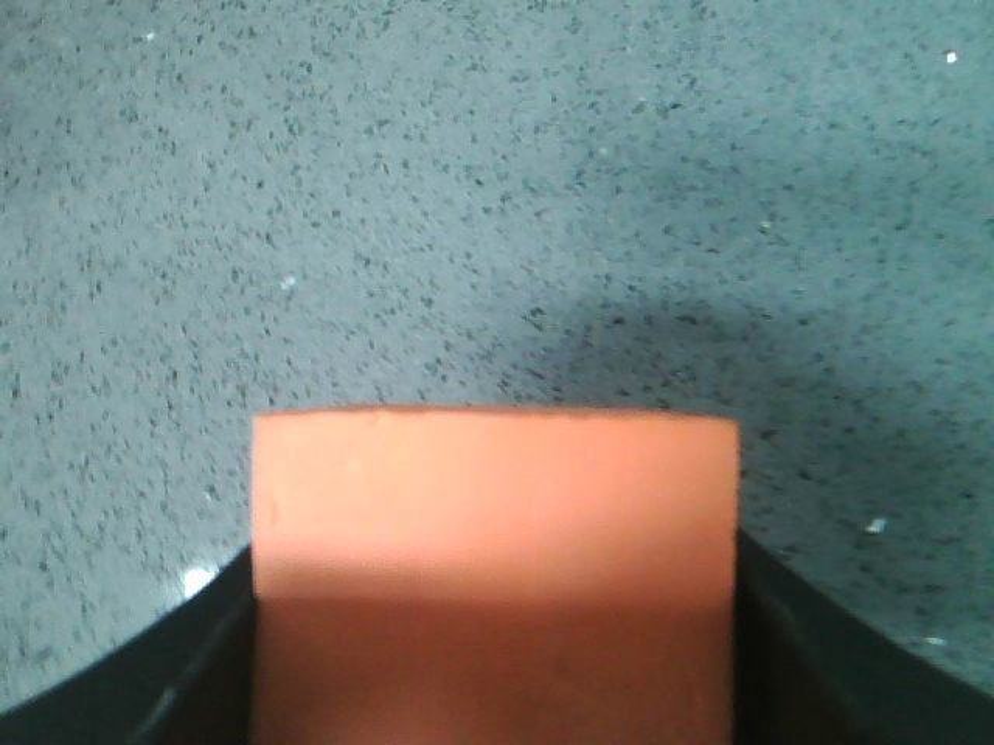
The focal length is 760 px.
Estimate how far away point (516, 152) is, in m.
0.231
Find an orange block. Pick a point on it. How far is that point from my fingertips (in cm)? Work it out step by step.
Where the fingertips would meet: at (511, 564), depth ≈ 11.7 cm
Orange block: at (482, 575), depth ≈ 8.9 cm
Forward = object depth - fingertip depth = 8.9 - 11.7 = -2.8 cm
Right of the fingertips ≈ -0.4 cm
Down from the fingertips ≈ -0.6 cm
Total distance = √(forward² + right² + down²) = √((-2.8)² + (-0.4)² + (-0.6)²) = 2.9 cm
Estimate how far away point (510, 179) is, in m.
0.230
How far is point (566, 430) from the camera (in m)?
0.091
